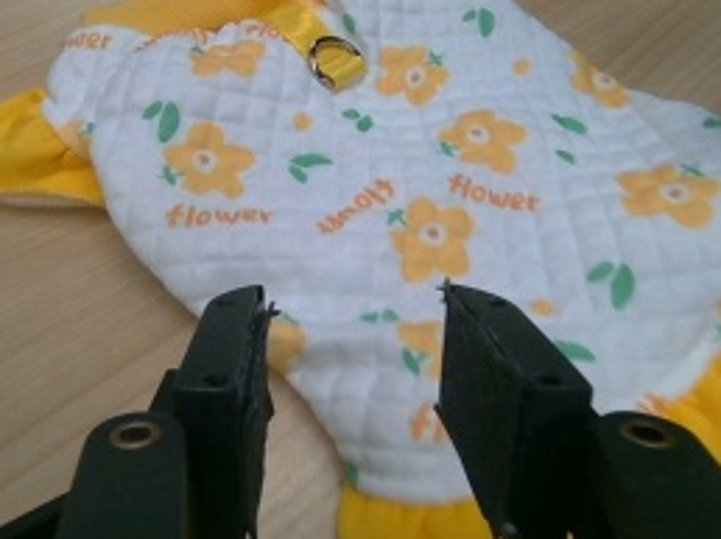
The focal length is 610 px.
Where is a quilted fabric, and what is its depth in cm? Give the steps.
Location: (493, 171)
Edges: (76, 31), (688, 386)
Apparent size = √((688 - 76)² + (386 - 31)²) = 708 px
Actual size ≈ 24.1 cm
Distance from the camera = focal length × actual size / apparent size = 610 × 24.1 / 708 = 20.8 cm
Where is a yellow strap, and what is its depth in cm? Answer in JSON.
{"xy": [336, 62], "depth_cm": 23.0}
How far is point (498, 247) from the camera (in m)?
0.19
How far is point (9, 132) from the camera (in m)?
0.21
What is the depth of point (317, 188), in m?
0.20
